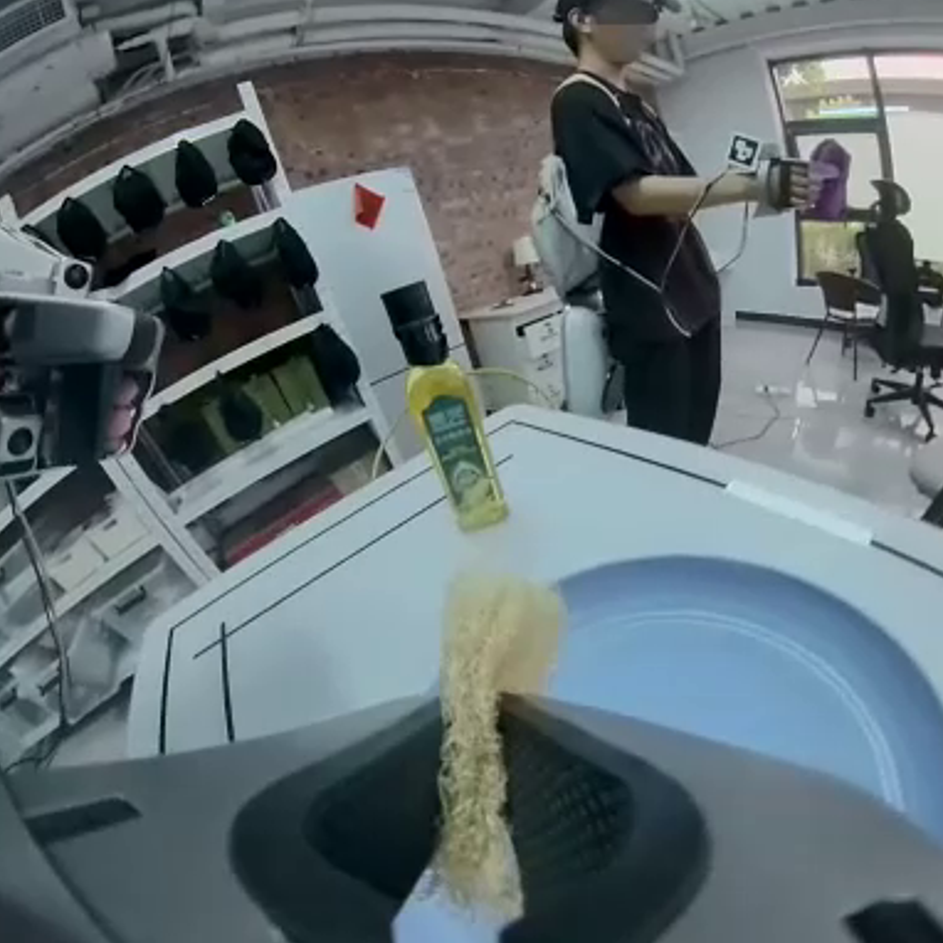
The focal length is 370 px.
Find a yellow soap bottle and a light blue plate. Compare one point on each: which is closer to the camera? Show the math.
Yellow soap bottle: at (443, 406), depth ~ 27.0 cm
Light blue plate: at (751, 657), depth ~ 16.4 cm
Depths: 16.4 < 27.0
Closer: light blue plate
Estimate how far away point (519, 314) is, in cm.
184.5
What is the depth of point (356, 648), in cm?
26.6
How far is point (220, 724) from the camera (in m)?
0.23
